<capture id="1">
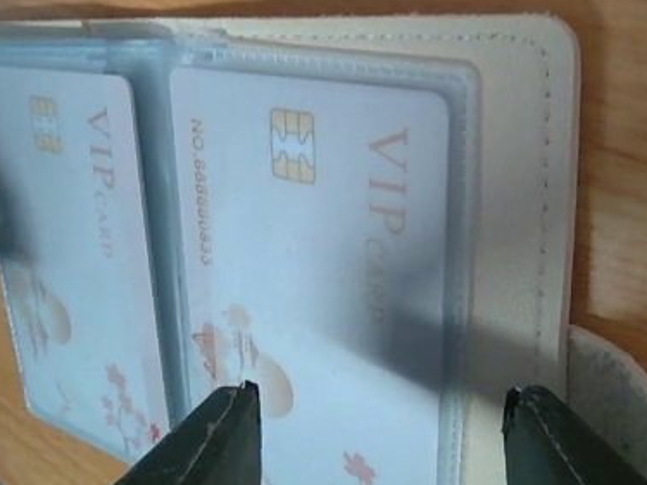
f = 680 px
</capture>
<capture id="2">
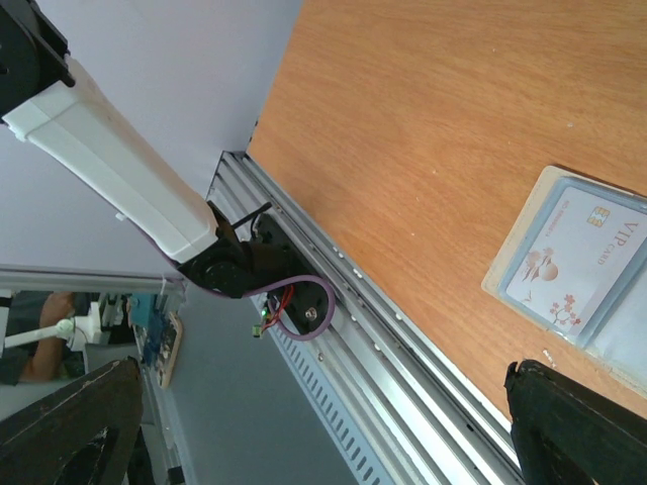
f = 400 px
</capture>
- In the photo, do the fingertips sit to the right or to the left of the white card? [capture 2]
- Left
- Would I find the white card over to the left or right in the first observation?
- Left
